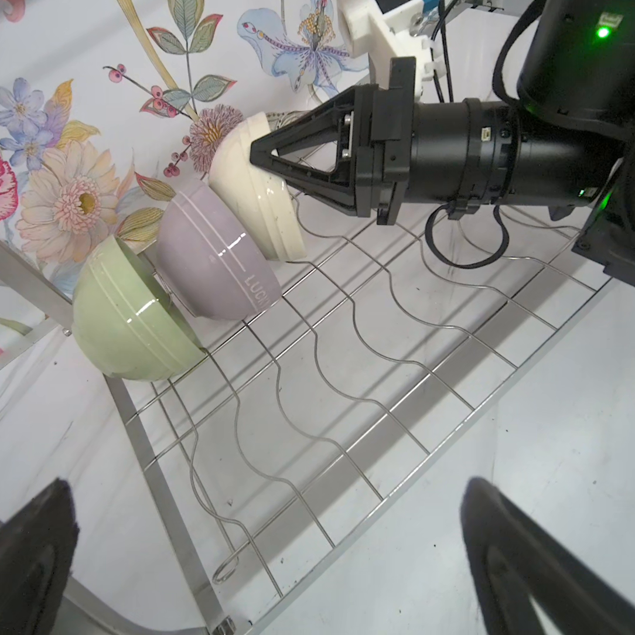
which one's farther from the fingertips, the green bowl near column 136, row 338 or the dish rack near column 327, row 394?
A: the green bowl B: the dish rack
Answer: B: the dish rack
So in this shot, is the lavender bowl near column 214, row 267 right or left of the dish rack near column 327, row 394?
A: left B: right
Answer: A: left
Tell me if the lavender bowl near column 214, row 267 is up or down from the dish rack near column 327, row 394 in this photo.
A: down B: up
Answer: B: up
